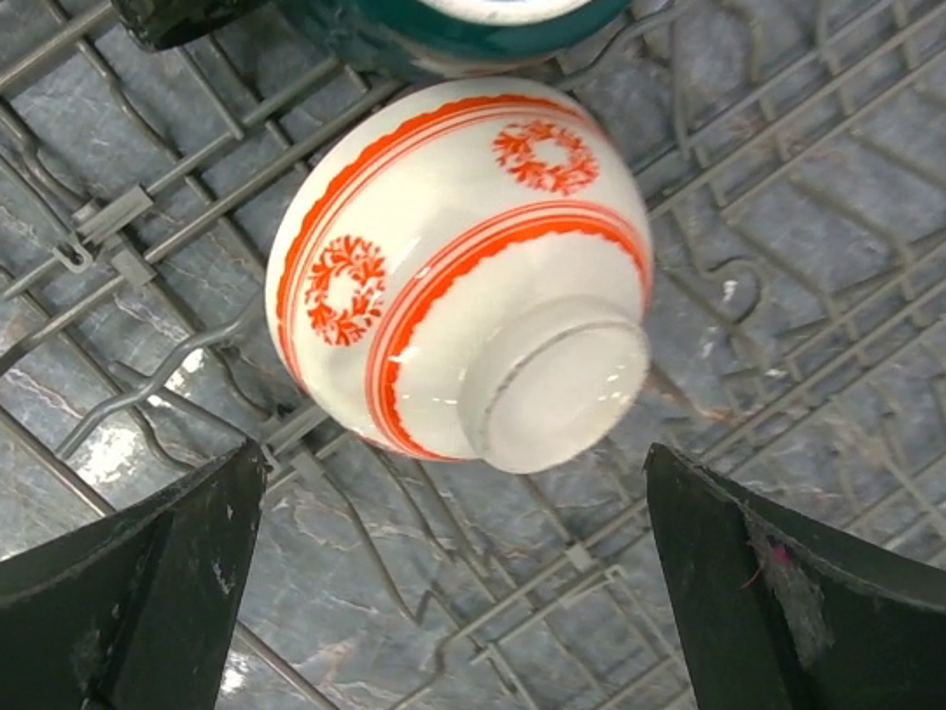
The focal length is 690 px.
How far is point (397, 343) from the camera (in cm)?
15.5
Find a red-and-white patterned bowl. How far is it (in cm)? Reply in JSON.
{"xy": [459, 273], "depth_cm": 15.0}
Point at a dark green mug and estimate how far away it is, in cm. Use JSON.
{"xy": [404, 11], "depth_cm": 11.8}
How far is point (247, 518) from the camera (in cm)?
13.9
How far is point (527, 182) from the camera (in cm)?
15.4
